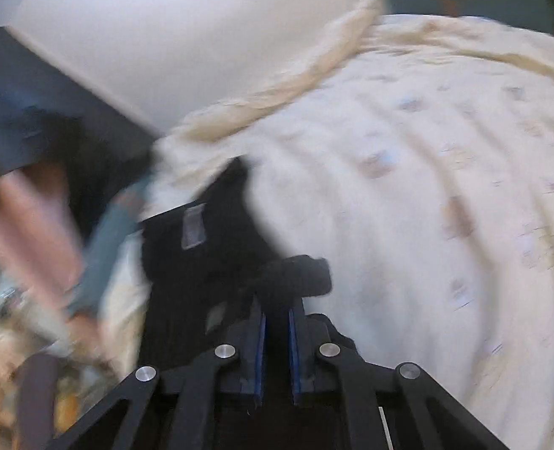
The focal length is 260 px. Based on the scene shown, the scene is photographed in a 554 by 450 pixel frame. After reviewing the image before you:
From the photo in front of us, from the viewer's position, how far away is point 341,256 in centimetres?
34.6

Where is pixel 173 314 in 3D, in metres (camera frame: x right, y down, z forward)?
(-0.199, 0.170, 0.452)

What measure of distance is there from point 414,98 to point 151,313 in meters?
0.703

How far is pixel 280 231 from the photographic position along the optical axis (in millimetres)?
450

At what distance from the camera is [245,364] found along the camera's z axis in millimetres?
72

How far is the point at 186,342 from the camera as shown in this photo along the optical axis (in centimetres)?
39.6

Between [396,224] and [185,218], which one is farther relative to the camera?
[185,218]

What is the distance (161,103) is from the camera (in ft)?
4.154

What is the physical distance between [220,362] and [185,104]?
1521 mm

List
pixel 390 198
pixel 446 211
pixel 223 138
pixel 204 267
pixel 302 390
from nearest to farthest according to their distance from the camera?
pixel 302 390 < pixel 446 211 < pixel 390 198 < pixel 204 267 < pixel 223 138

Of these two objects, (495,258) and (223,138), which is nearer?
(495,258)

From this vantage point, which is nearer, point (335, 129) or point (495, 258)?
point (495, 258)

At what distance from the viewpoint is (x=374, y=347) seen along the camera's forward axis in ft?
0.809

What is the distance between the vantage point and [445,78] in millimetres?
412

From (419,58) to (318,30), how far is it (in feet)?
3.044

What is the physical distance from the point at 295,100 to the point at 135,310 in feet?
2.480

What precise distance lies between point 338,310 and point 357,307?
25mm

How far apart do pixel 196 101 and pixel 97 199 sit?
2.702 feet

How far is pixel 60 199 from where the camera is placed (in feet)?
2.089

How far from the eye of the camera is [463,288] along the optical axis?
215 millimetres

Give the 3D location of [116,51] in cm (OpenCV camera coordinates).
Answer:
(-88.9, -97.8, 100.1)

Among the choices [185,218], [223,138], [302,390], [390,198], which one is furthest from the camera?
[223,138]

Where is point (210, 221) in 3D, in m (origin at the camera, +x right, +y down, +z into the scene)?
(-0.147, -0.008, 0.565)
